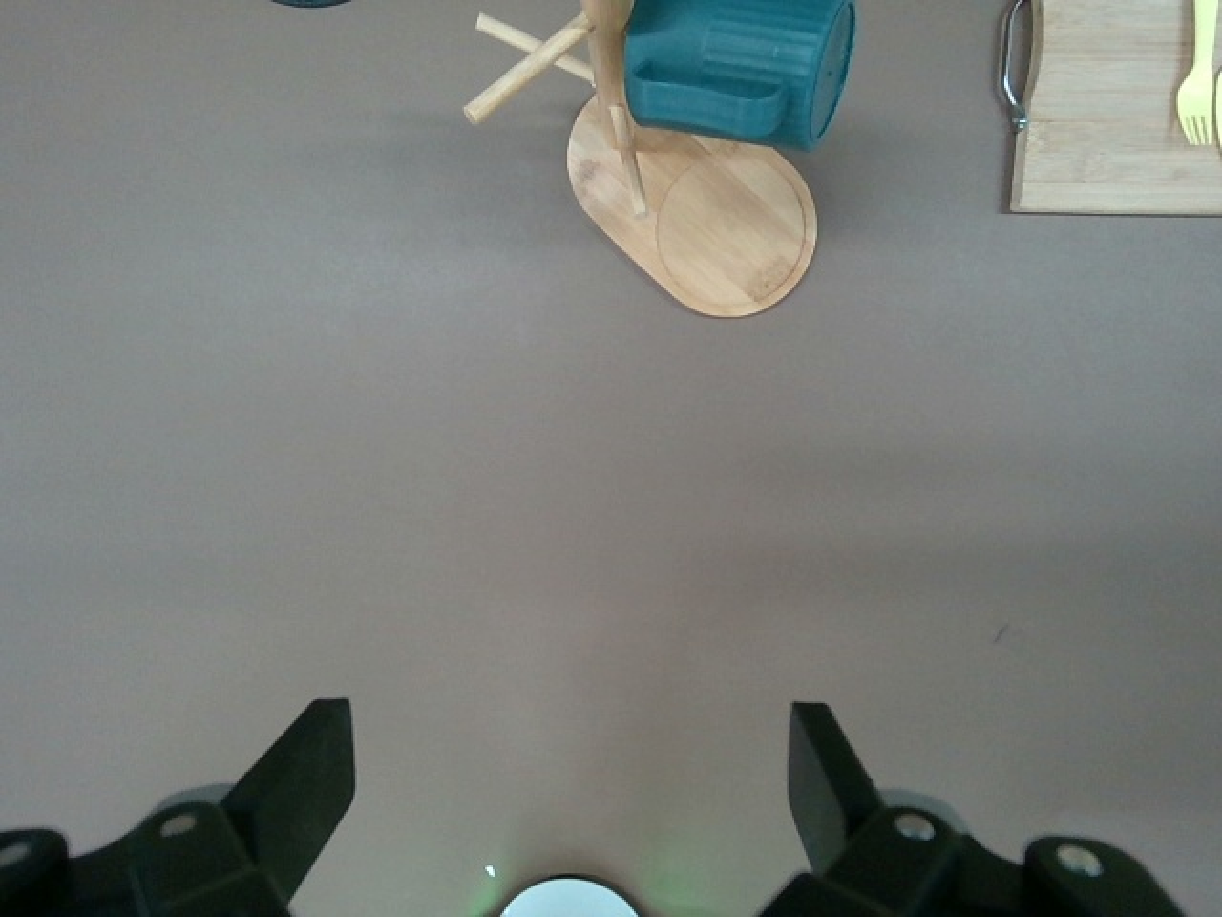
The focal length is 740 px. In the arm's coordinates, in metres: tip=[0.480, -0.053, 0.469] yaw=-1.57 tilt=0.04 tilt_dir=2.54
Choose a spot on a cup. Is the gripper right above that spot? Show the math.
Cup: at (745, 65)
Going straight down, the gripper lands at: (619, 471)
Gap right in the image ≈ 0.069 m
Gap up in the image ≈ 0.225 m
Image right, in the arm's axes = (cos(yaw), sin(yaw)) = (cos(-1.57), sin(-1.57)) = (0.001, -1.000)
Image up, in the arm's axes = (-sin(yaw), cos(yaw)) = (1.000, 0.001)
Move = gap right * image right + gap up * image up = 0.069 * (0.001, -1.000) + 0.225 * (1.000, 0.001) = (0.225, -0.069) m
New position = tip + move = (0.480, -0.053) + (0.225, -0.069) = (0.705, -0.122) m
Length of the move = sqrt(0.225^2 + (-0.069)^2) = 0.235 m
Lined up (within 0.02 m)? 0.235 >= 0.02, so no
